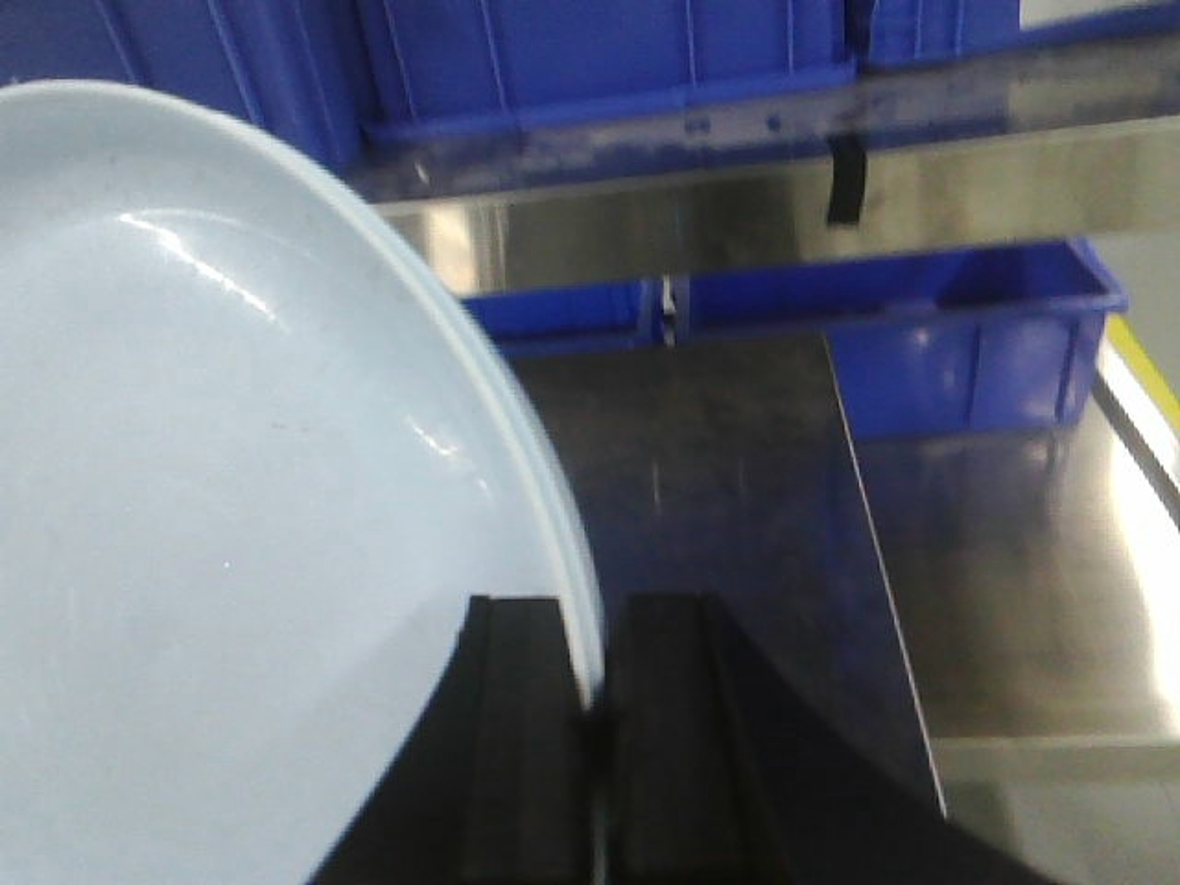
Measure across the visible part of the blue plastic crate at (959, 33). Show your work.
Actual span ≈ 19.5 cm
Edges: (850, 33), (1131, 33)
Span in pixels = 1131 − 850 = 281 px
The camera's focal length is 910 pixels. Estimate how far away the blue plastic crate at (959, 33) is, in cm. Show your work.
Distance from the camera = focal length × actual span / span in pixels = 910 × 19.5 / 281 = 63.1 cm
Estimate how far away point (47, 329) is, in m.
0.170
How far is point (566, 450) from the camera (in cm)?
48.1
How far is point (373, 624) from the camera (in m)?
0.153
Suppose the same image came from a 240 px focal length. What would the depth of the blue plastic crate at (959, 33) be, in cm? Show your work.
Distance from the camera = focal length × actual span / span in pixels = 240 × 19.5 / 281 = 16.7 cm
